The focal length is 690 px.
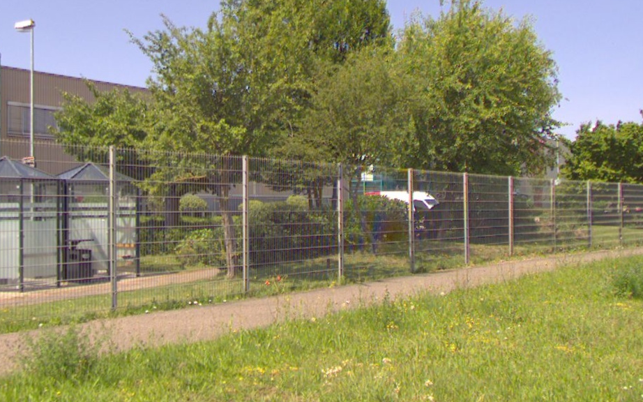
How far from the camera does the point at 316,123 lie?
17.8 metres

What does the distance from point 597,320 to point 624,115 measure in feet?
165

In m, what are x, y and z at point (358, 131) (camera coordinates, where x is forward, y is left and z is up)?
(15.97, -0.79, 1.51)

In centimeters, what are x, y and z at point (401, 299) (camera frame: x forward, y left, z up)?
(961, -103, -127)

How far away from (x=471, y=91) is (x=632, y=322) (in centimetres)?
1197

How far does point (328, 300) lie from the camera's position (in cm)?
1016

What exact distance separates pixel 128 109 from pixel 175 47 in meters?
9.01

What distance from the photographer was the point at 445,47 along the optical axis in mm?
19060

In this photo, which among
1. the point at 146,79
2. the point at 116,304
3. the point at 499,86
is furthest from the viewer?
the point at 499,86

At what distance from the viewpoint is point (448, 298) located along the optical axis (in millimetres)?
10416

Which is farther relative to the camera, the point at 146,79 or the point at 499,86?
the point at 499,86

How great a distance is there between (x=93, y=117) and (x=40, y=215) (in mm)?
14645

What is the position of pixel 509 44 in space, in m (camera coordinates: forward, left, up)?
(19.88, -4.98, 4.10)

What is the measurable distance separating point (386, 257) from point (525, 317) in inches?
291

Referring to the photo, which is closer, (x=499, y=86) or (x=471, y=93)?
(x=471, y=93)

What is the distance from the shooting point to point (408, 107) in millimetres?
16703

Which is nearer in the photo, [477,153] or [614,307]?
[614,307]

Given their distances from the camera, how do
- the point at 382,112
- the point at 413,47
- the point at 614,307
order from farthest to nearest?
the point at 413,47 > the point at 382,112 > the point at 614,307

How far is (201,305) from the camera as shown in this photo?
9.34 m

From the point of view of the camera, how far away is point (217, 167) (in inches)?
490

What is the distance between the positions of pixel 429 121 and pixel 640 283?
913cm

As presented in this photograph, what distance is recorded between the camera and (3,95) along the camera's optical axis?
1555 inches

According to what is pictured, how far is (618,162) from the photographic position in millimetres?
51447
